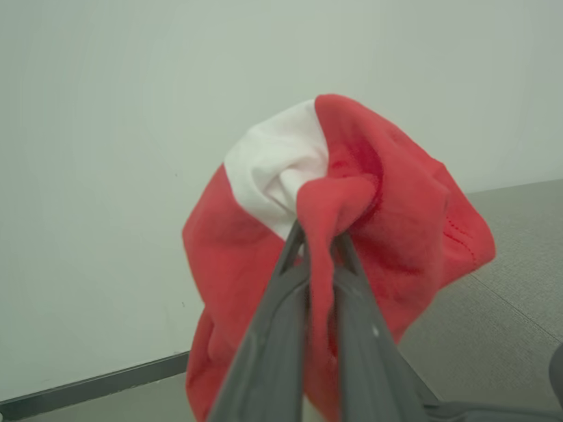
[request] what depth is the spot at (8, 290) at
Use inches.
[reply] roughly 21.3 inches
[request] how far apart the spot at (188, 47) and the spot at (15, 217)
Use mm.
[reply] roughly 352 millimeters
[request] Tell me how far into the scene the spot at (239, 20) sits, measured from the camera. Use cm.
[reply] roughly 50.6 centimeters
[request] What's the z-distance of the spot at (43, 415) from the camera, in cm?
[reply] roughly 62.6 centimeters
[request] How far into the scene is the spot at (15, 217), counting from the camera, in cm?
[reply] roughly 50.7 centimeters
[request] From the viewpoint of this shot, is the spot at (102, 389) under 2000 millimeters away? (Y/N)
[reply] Y
